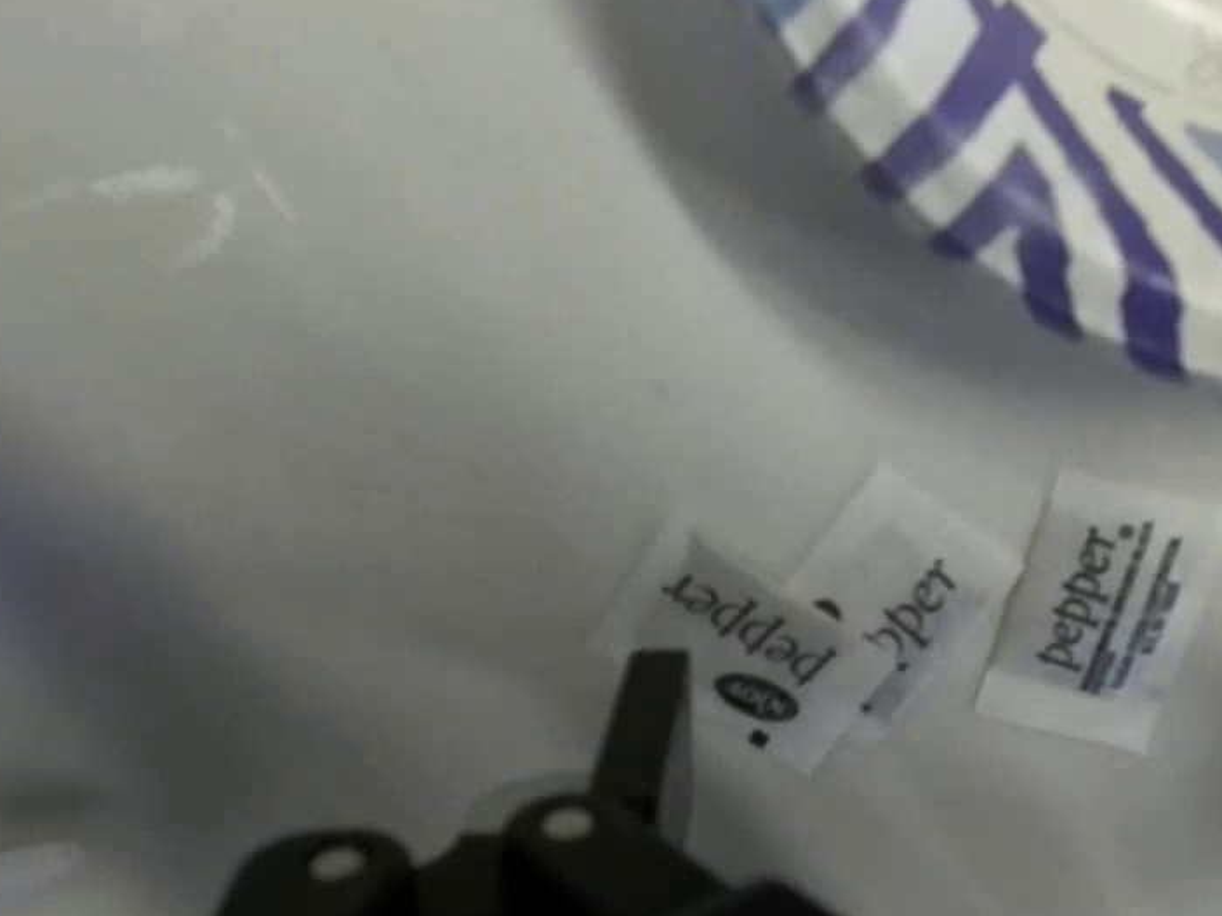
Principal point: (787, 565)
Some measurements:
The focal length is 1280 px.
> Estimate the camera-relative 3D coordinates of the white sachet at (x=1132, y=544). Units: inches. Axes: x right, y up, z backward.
1.8, 0.1, -6.8
